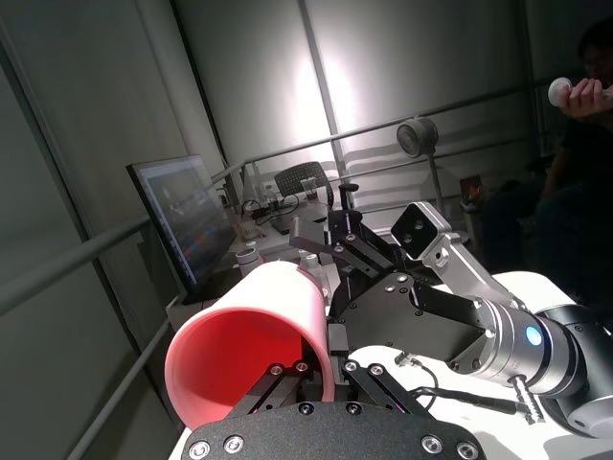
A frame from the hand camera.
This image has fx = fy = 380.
Query: Order the spot at (x=367, y=277) and the spot at (x=305, y=366) by distance to the camera: which is closest?
Result: the spot at (x=305, y=366)
Query: What depth does the camera see the spot at (x=134, y=22) at (cm)?
Result: ~210.1 centimeters
Query: i need the depth for the spot at (x=469, y=46)
[cm]
Result: ~275.4 centimeters
Query: How far back from the lens is the spot at (x=252, y=286) (cm)?
Result: ~18.1 centimeters
Query: Determine whether the spot at (x=305, y=384) is located at a distance greater than 8 centimeters from the camera.
Result: yes
Query: What distance separates the spot at (x=61, y=88) from the camera (cm)?
Result: ~131.1 centimeters
